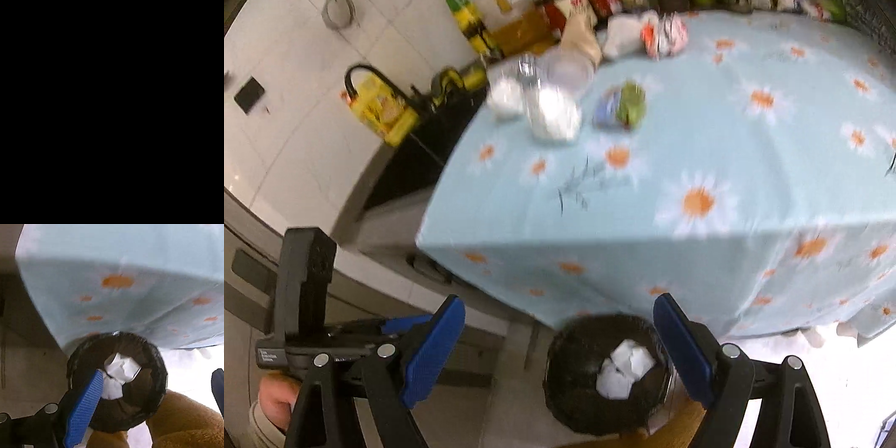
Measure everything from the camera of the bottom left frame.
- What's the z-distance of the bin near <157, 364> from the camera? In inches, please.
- Approximately 18.2in.
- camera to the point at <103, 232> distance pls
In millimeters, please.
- Looks like 124mm.
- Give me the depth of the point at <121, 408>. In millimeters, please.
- About 517mm.
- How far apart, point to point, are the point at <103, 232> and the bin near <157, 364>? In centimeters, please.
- Looks like 38.9cm.
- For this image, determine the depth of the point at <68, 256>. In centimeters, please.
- Approximately 11.7cm.
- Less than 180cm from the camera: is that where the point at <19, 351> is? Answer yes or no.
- yes
